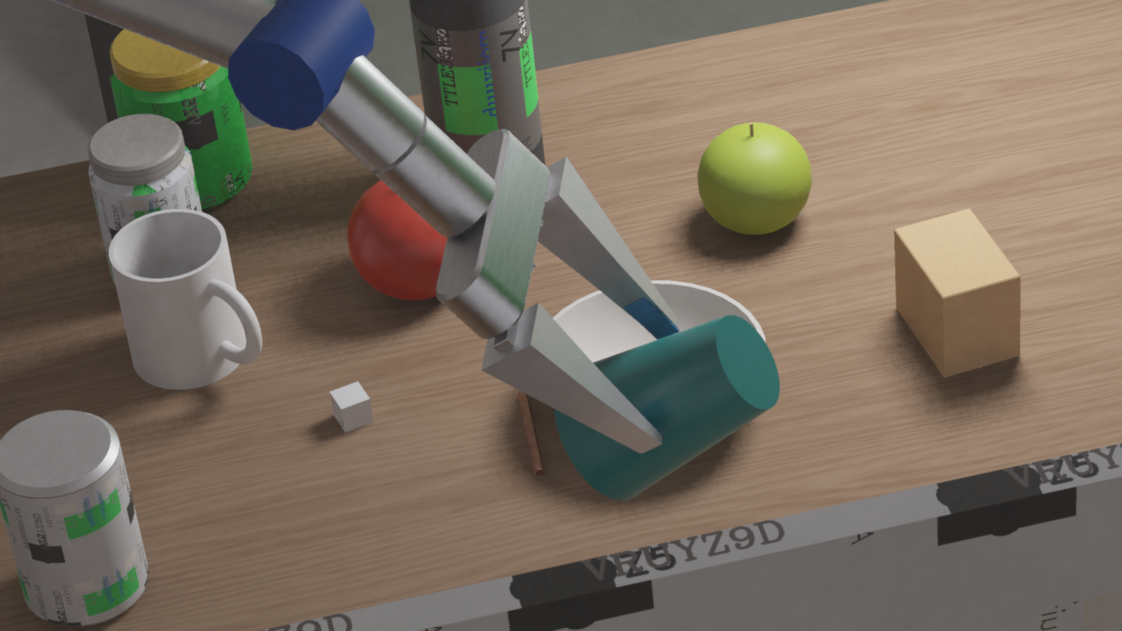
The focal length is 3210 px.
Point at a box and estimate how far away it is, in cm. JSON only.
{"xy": [958, 292], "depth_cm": 193.5}
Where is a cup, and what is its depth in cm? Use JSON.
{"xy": [678, 400], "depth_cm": 173.4}
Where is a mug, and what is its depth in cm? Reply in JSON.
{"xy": [181, 300], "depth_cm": 198.3}
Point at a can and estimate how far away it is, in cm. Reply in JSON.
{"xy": [71, 518], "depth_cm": 181.1}
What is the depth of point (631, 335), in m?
2.012
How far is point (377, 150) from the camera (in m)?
1.641
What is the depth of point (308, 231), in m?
2.144
